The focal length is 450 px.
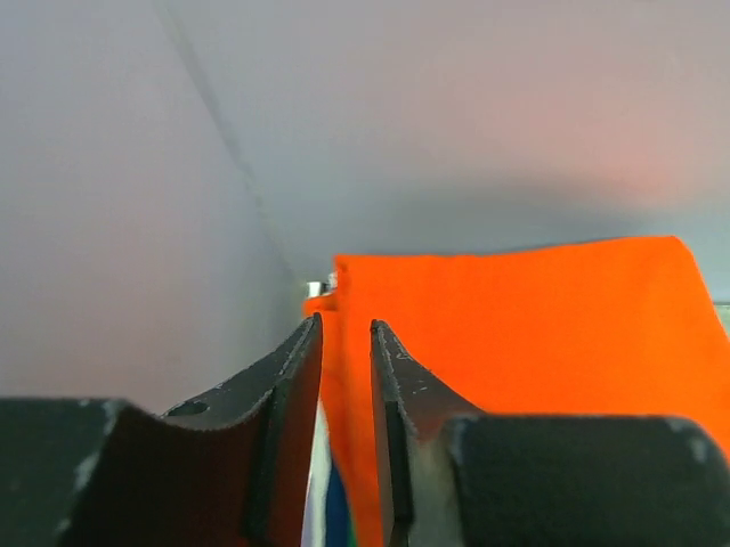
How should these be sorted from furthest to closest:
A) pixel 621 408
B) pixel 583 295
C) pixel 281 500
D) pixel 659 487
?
1. pixel 583 295
2. pixel 621 408
3. pixel 281 500
4. pixel 659 487

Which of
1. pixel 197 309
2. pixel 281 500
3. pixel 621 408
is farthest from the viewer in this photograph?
pixel 621 408

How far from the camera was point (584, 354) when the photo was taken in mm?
237

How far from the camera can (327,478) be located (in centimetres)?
25.0

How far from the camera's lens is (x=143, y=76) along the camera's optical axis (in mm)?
146

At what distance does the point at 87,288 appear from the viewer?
0.124 m

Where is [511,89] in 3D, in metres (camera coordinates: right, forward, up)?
(0.059, 0.177, 0.075)

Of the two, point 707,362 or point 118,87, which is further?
point 707,362

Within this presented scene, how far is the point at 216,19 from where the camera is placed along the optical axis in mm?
161

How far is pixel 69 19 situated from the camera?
0.114 metres

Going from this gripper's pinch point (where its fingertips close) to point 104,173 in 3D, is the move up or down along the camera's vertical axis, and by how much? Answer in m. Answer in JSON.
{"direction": "up", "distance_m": 0.048}

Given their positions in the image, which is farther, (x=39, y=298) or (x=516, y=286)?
(x=516, y=286)

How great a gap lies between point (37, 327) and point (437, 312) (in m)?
0.186

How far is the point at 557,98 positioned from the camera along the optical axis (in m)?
0.179

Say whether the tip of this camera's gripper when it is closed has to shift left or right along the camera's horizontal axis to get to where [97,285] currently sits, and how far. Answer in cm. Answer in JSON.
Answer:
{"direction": "left", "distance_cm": 7.1}

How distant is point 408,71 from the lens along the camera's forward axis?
0.174 m

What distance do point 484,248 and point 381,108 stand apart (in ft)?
0.440

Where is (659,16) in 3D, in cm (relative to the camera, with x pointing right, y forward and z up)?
(9.7, 14.4, 8.5)

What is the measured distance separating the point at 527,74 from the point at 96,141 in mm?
151

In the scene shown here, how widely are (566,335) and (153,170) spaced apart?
0.214 m

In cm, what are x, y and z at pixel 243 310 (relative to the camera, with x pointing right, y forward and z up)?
(-6.7, 25.1, -1.9)

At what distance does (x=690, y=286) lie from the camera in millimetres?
253

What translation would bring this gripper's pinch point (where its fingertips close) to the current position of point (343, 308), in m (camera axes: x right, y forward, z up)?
(-0.005, 0.113, -0.001)

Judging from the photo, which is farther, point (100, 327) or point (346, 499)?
point (346, 499)

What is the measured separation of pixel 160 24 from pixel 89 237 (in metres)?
0.082

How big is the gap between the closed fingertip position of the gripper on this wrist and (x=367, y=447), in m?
0.098
